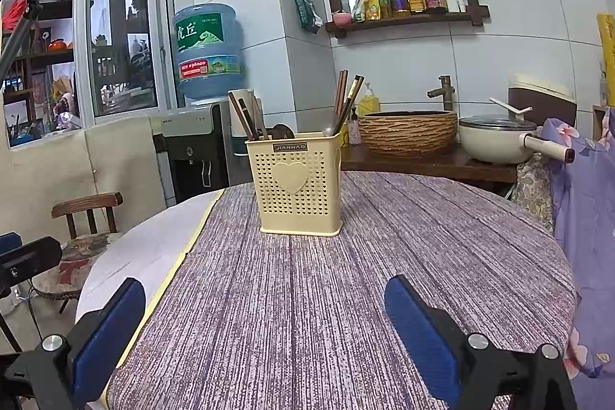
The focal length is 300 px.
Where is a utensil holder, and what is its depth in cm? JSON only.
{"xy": [296, 174], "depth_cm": 44.4}
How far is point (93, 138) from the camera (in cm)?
98.2
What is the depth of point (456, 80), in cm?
101.2
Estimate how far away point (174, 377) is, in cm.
21.6
